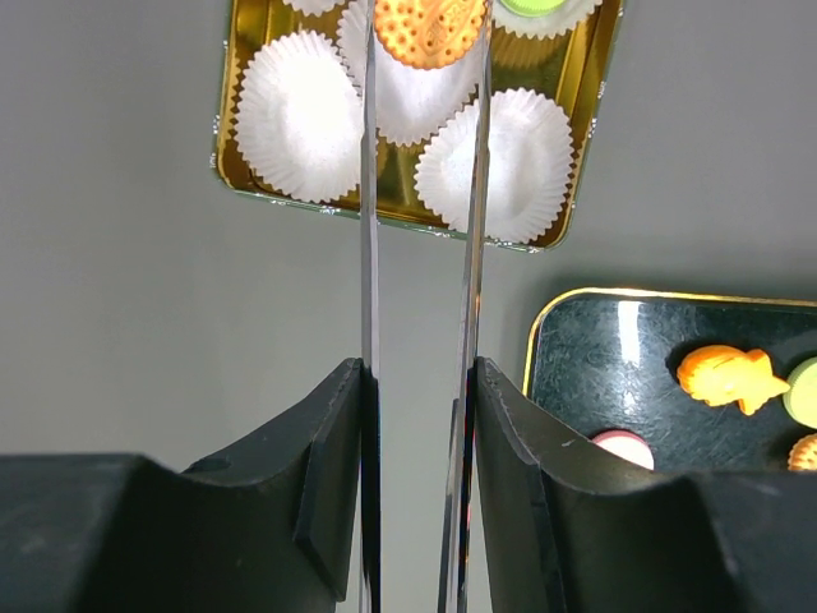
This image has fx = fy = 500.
- What side-to-side motion aligns the claw with the black tray at (605, 348)? Measure in mm. A rough figure will do.
= right: 111
- So how far away from us is the orange cookie at (424, 32) in this picture? Measure in mm. A rough figure will do. Number only.
= 198
- How much further along its pointing direction must the tool tip go to reach the level of the white paper cup at (299, 118)? Measure in mm. A rough figure will do. Number only.
= 145
- After a 40 mm push forward along its pointing axis, is the end effector still shy of the black tray at (605, 348)?
= Yes
- Where is the white paper cup at (299, 118) left-right relative to the gripper fingers, and how far? Measure in mm. A rough figure will do.
= left: 59
